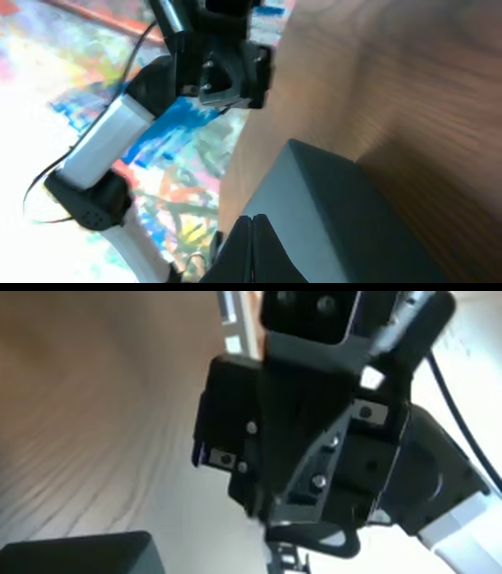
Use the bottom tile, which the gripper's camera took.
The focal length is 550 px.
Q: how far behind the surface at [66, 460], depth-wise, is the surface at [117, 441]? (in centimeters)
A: About 8cm further away.
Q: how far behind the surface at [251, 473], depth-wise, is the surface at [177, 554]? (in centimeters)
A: About 28cm further away.
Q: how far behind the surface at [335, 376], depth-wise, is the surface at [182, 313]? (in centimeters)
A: About 40cm further away.
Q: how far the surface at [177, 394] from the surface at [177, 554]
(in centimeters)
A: Around 18cm, point to point.
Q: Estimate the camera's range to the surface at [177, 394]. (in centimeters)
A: Estimated at 61cm.
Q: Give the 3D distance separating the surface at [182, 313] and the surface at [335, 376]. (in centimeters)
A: roughly 44cm
